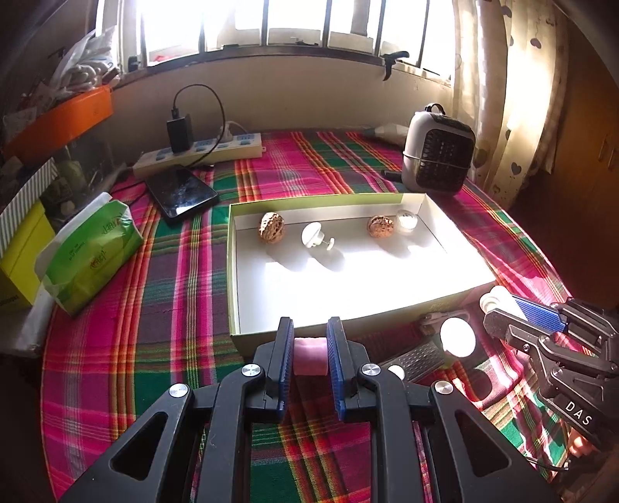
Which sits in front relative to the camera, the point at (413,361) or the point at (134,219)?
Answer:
point at (413,361)
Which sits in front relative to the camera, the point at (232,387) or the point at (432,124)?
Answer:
point at (232,387)
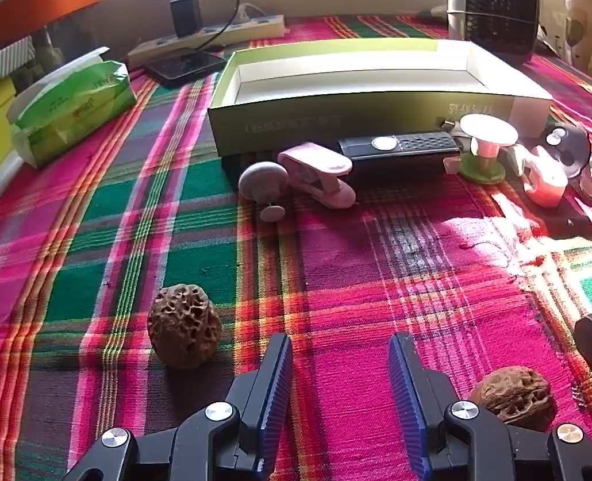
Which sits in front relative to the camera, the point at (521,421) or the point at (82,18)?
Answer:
point at (521,421)
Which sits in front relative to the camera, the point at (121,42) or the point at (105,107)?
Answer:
point at (105,107)
